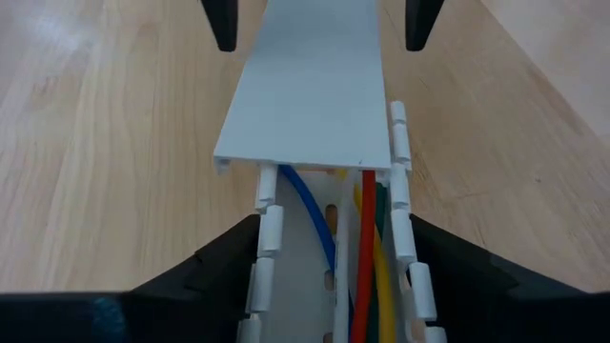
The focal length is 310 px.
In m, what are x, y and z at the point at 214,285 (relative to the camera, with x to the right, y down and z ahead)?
(-0.019, 0.022, 0.062)

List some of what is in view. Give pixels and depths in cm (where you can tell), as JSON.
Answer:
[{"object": "cables", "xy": [367, 276]}, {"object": "flat white lid", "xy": [307, 86], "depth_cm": 10.7}]

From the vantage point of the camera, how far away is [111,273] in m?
0.13

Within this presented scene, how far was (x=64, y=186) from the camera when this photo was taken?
14.7 centimetres

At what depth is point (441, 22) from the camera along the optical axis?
20.1 centimetres

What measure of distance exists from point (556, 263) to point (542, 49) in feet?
0.44

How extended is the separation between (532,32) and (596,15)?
0.05 metres

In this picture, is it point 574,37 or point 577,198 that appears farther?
point 574,37

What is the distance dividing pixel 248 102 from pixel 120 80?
0.416 feet

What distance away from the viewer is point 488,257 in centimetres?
7.2

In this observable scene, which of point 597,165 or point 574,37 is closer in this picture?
point 597,165

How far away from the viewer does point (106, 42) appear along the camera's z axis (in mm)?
202

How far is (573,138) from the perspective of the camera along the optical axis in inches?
5.95

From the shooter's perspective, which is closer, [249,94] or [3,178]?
[249,94]

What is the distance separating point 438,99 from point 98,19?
0.771 ft

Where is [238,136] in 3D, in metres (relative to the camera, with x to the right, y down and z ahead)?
(-0.021, -0.011, 0.095)

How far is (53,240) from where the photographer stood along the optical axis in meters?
0.13

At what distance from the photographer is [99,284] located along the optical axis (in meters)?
0.12
